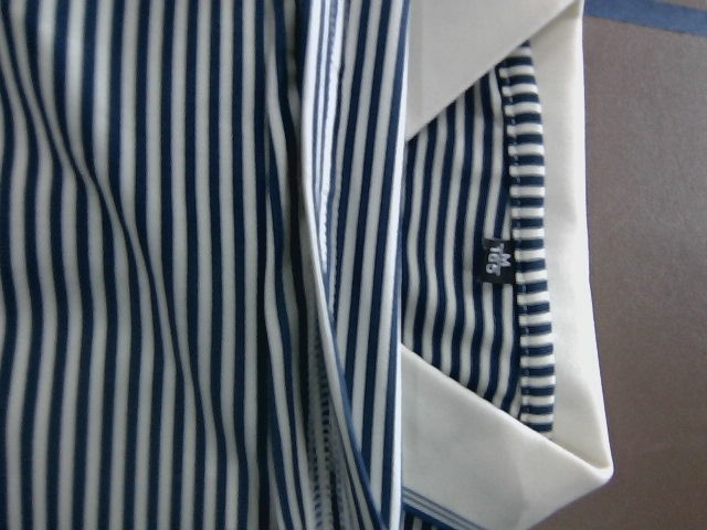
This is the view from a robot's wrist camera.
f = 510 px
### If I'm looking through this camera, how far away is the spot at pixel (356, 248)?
142 mm.

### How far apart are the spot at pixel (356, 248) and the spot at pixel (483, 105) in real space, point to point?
65 mm.

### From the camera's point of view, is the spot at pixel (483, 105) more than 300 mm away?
No.

